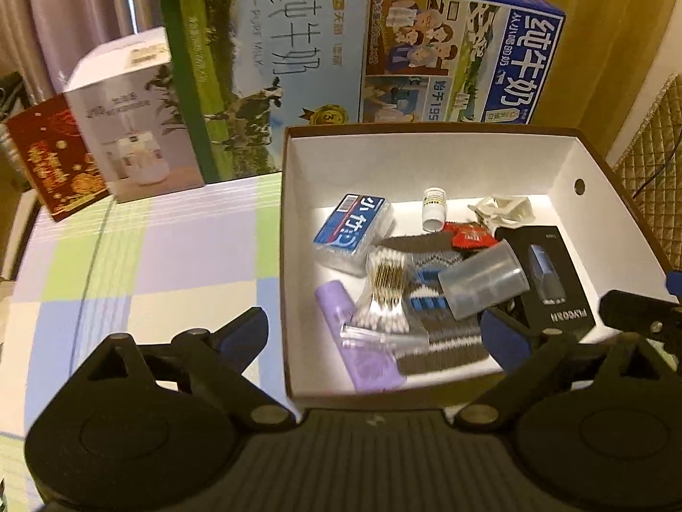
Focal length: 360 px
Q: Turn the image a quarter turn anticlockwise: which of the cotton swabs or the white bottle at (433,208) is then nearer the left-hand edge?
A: the white bottle
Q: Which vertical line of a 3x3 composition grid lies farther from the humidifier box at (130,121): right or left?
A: right
